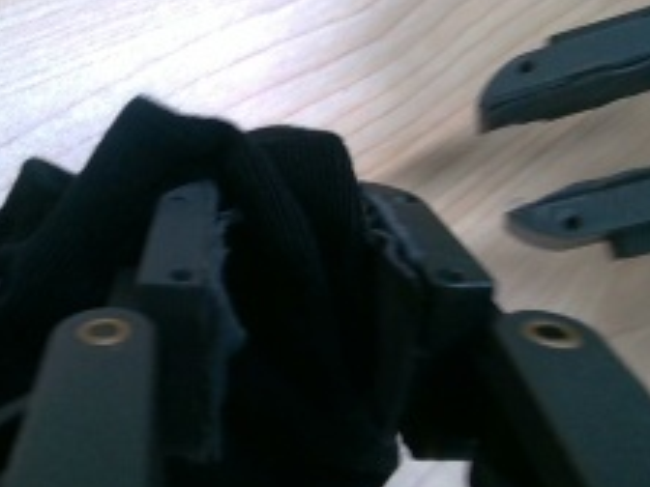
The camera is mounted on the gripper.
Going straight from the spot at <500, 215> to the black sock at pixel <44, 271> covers 0.139 meters.
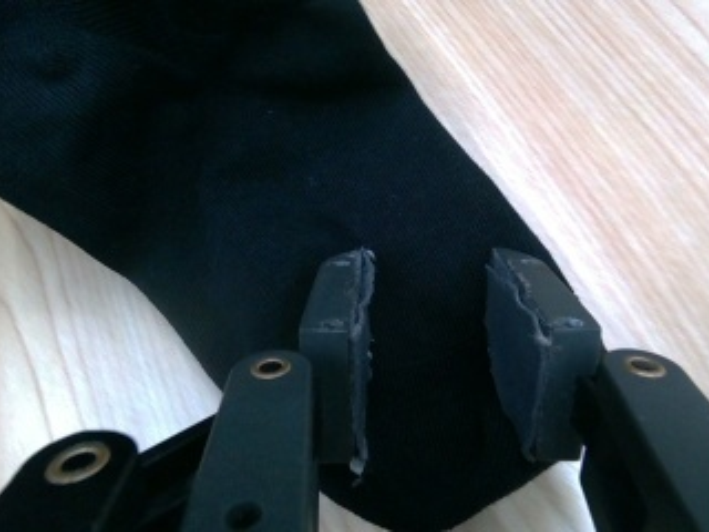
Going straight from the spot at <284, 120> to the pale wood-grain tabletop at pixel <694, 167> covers 0.107 meters.
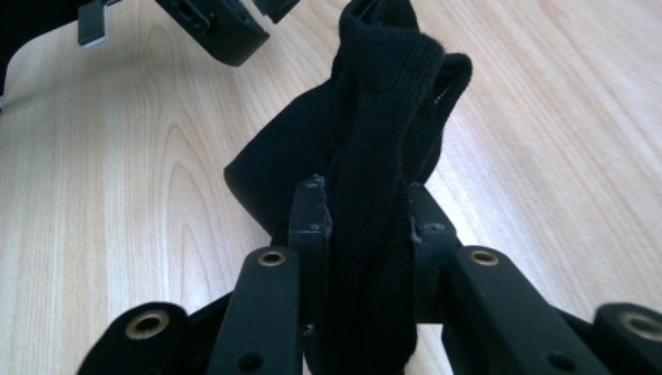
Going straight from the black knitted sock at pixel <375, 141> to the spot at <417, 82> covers 0.014 meters.
